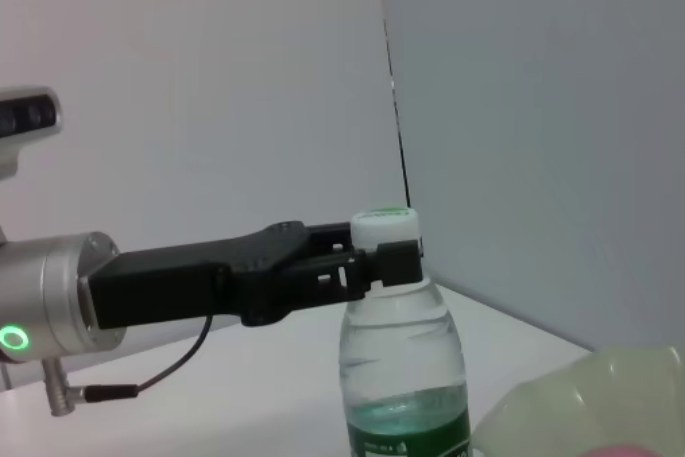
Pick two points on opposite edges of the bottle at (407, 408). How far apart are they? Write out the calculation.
Physical span ≈ 5.7 cm
Edge pixels: (345, 415), (467, 402)
Apparent span = √((467 - 345)² + (415 - 402)²) = 123 px
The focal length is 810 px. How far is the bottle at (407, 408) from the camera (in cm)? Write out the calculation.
Depth = focal length × physical span / apparent span = 810 × 5.7 / 123 = 37.5 cm
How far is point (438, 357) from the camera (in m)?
0.373
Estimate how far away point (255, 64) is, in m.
0.761
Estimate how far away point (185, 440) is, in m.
0.568
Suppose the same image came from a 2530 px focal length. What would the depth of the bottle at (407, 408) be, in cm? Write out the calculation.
Depth = focal length × physical span / apparent span = 2530 × 5.7 / 123 = 117.2 cm
